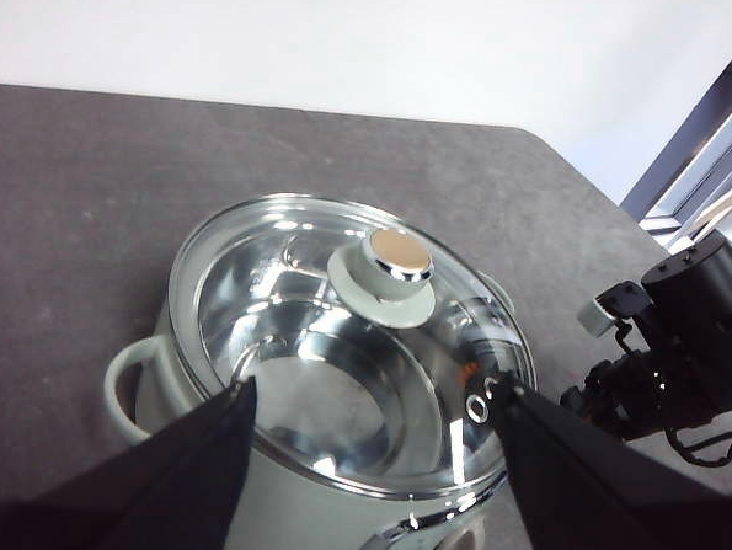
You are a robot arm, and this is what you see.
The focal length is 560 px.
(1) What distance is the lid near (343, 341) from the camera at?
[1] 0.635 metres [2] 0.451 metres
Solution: 2
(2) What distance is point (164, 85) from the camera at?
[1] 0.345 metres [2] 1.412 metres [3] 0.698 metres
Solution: 3
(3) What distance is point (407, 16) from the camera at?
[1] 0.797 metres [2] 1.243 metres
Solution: 1
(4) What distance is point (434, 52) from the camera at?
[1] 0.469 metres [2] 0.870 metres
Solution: 2
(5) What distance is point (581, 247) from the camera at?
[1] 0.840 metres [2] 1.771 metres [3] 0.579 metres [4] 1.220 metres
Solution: 1
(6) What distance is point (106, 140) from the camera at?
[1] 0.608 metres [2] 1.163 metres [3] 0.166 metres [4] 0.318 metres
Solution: 1
